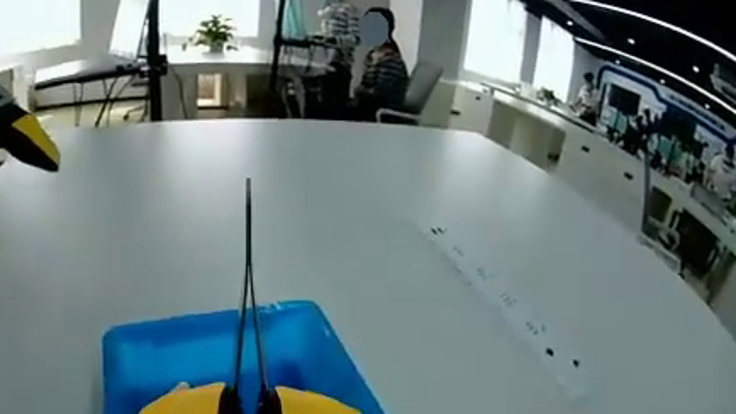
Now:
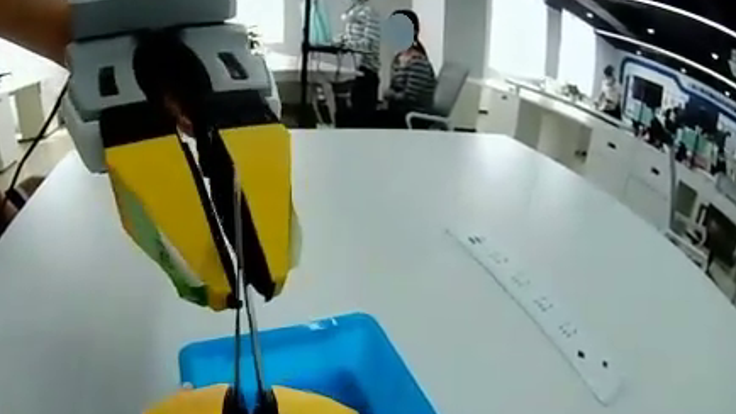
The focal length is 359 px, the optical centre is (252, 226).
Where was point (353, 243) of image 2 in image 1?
[307, 231]
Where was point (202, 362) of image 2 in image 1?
[130, 345]
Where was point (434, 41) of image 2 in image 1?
[409, 40]
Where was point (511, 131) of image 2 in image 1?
[483, 130]
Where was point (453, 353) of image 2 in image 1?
[408, 347]
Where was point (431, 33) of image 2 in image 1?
[406, 31]
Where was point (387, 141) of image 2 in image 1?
[354, 133]
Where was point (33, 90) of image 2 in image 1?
[5, 77]
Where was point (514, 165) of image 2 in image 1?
[485, 163]
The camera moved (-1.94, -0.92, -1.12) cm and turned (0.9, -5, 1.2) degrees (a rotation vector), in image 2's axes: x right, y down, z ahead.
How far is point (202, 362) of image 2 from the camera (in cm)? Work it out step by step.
Match in image 1: (130, 345)
Lens distortion: too large to triangulate
Depth by eye: about 19.1 cm
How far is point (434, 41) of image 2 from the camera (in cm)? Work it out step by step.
Match in image 1: (409, 40)
Lens distortion: too large to triangulate
Depth by eye: about 335.6 cm
